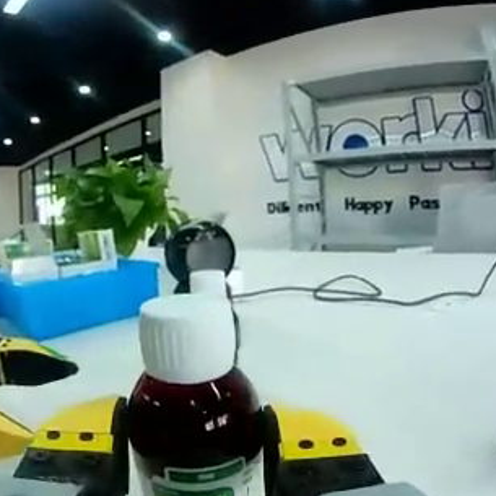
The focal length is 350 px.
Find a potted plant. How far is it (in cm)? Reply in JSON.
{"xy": [122, 197], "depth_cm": 74.7}
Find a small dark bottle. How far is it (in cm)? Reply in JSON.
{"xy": [195, 433], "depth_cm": 8.6}
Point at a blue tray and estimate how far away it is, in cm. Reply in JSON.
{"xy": [47, 309], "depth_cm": 40.3}
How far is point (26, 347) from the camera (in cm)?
18.9
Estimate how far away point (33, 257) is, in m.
0.449
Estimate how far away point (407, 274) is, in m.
0.625
